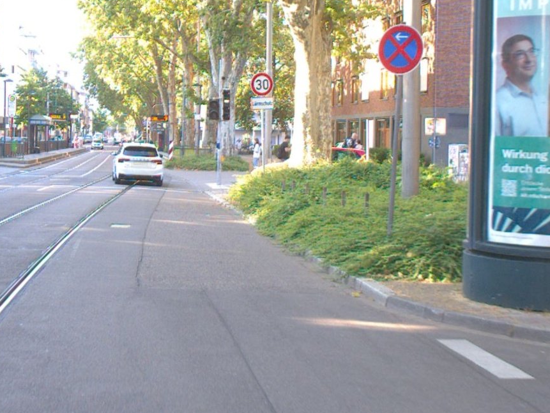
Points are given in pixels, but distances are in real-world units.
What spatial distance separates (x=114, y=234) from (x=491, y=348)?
9358 mm

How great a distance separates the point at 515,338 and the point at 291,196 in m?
11.3

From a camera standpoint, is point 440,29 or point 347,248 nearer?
point 347,248

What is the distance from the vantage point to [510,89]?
396 inches

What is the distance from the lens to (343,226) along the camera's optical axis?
14.3 meters

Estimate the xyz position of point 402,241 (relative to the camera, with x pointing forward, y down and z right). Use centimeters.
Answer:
(1249, 39, 150)

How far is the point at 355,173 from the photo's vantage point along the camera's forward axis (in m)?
23.1

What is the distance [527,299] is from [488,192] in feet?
3.41

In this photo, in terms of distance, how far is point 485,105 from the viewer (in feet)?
33.7

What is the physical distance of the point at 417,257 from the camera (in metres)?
12.2

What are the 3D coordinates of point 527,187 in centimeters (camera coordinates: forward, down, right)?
(1001, -19, 236)

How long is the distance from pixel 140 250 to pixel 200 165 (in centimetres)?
3742

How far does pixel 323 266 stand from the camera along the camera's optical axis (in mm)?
13977

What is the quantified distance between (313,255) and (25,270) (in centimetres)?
442

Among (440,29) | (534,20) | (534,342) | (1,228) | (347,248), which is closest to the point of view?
(534,342)

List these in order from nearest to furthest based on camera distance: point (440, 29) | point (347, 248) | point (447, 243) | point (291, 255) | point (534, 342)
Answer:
1. point (534, 342)
2. point (447, 243)
3. point (347, 248)
4. point (291, 255)
5. point (440, 29)

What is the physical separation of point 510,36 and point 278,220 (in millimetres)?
9335

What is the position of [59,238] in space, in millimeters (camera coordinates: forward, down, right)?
(15981, 482, -3369)

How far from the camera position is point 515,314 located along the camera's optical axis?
9.73 metres

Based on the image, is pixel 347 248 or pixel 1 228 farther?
pixel 1 228

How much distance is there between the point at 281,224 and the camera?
18856 mm

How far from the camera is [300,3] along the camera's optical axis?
91.8ft

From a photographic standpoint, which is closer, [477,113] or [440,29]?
[477,113]
